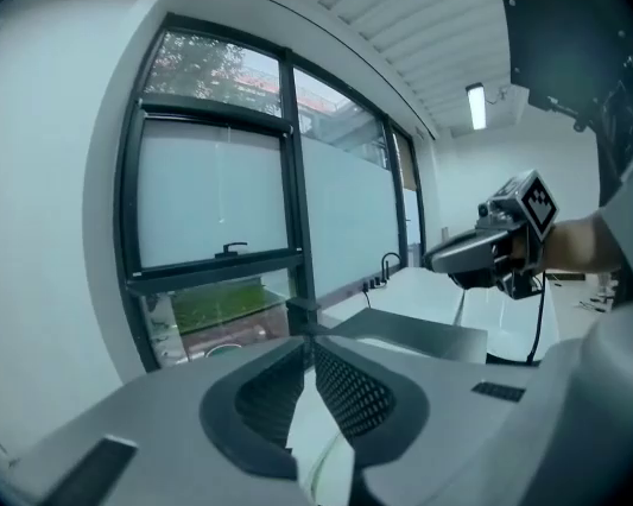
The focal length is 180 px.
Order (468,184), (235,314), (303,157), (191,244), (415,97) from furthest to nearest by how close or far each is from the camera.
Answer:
(468,184) > (415,97) > (303,157) > (235,314) > (191,244)

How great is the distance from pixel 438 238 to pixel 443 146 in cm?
231.3

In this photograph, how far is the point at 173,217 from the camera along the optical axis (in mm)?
883

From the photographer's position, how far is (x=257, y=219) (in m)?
1.248

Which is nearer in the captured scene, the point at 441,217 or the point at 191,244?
the point at 191,244

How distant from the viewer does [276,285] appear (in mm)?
1386

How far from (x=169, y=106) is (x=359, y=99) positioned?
99.51 inches

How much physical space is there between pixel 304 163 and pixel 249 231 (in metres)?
0.830

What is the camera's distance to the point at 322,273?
1.717 meters

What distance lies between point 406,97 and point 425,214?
2373 mm

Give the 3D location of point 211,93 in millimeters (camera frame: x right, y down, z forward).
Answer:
(-774, -1194, 931)

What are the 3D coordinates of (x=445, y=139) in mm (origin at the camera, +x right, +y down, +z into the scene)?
(3214, -2742, 3407)

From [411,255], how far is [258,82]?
139.26 inches

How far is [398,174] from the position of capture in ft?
9.088

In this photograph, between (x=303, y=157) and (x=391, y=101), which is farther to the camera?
(x=391, y=101)

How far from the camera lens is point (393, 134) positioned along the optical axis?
280.8 cm

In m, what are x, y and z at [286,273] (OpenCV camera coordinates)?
(-0.241, 0.171, 1.442)

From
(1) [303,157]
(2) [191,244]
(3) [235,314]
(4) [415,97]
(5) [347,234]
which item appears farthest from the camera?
(4) [415,97]

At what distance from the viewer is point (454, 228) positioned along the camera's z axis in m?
3.673

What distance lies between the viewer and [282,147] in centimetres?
134.4

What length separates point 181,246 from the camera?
3.019ft

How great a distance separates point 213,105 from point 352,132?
1.735 metres

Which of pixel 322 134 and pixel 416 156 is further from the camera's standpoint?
pixel 416 156
